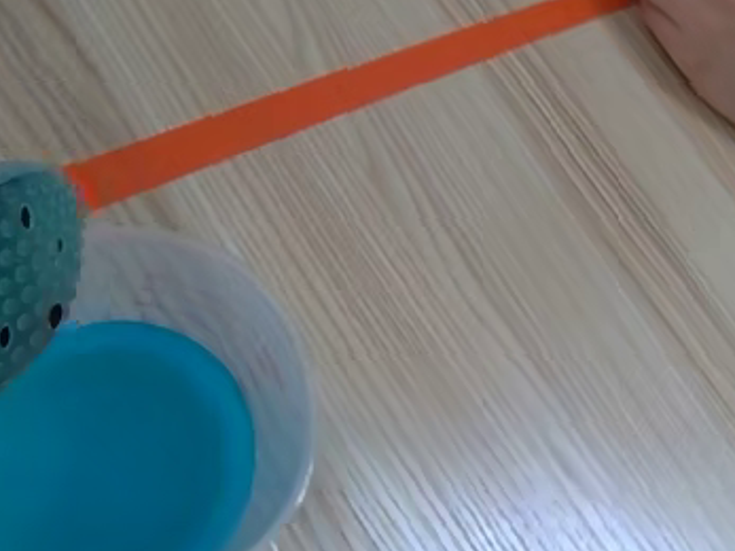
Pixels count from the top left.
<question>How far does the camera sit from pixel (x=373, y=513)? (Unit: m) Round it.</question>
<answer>0.30 metres</answer>
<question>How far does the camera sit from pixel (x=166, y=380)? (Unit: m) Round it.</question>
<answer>0.27 metres</answer>
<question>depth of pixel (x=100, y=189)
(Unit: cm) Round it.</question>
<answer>32 centimetres</answer>
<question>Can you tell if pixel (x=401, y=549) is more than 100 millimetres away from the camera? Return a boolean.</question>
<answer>true</answer>
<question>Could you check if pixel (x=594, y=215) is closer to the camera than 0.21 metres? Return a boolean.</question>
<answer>false</answer>
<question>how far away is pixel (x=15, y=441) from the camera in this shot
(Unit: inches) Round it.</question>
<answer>10 inches</answer>
